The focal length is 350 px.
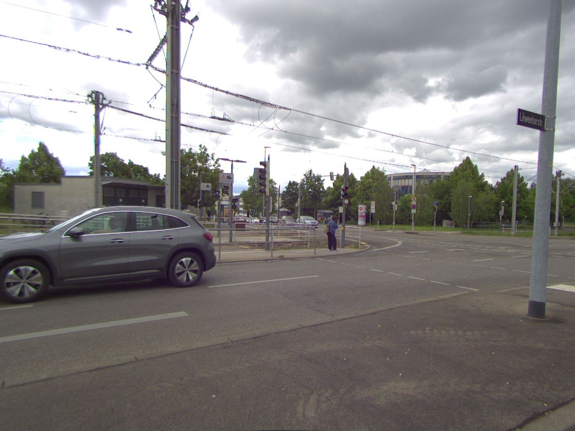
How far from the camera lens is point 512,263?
1180 cm

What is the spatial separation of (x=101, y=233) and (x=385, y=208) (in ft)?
190

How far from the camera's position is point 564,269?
34.1 feet

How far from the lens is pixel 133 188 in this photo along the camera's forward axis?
3018cm

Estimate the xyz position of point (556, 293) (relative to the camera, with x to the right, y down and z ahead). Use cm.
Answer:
(530, 147, 701)

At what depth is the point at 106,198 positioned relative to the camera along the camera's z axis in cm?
2726

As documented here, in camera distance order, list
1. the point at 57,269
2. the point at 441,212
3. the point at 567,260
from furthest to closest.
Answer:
the point at 441,212 → the point at 567,260 → the point at 57,269

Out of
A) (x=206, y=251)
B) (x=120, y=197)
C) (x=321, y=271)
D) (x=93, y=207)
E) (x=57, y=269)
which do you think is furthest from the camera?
(x=120, y=197)

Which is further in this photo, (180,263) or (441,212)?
(441,212)

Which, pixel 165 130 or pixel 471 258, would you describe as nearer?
pixel 165 130

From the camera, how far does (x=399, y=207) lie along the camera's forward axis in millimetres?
70186

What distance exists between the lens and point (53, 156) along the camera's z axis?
41.9m

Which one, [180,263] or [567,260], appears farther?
[567,260]

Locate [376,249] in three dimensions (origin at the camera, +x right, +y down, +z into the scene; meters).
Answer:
(3.95, 1.44, 15.79)

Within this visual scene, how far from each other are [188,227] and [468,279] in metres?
6.59

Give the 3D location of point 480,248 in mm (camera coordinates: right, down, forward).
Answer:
(9564, 1556, 17601)

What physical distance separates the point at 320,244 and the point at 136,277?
11.4 metres

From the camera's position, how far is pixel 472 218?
225 feet

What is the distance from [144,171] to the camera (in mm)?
59397

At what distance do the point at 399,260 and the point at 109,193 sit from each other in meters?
23.8

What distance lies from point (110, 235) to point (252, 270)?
363 cm

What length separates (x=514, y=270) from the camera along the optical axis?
33.1 feet

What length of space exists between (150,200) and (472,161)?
59413 millimetres
